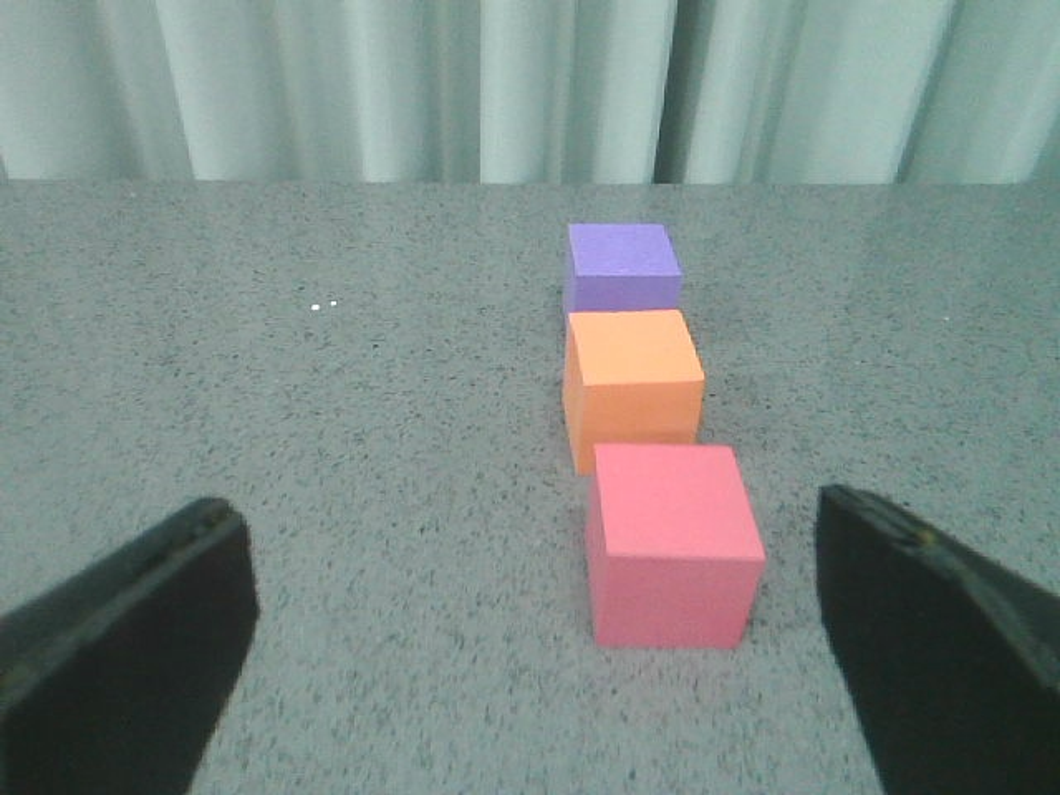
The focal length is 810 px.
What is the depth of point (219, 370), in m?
0.469
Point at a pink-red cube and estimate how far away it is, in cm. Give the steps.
Pixel: (674, 550)
Edge pixels: (675, 446), (675, 646)
Size in the image = 646 − 446 = 200 px
Real size ≈ 8.1 cm
Distance from the camera = focal length × real size ÷ size in the image = 810 × 8.1 ÷ 200 = 32.8 cm
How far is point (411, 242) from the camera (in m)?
0.588
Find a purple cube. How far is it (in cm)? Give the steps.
Pixel: (623, 269)
Edge pixels: (568, 268), (679, 268)
Size in the image = 679 − 568 = 111 px
Real size ≈ 6.3 cm
Distance from the camera = focal length × real size ÷ size in the image = 810 × 6.3 ÷ 111 = 46.0 cm
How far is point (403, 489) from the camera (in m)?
0.402
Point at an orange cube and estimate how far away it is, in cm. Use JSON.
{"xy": [635, 380], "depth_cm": 37.7}
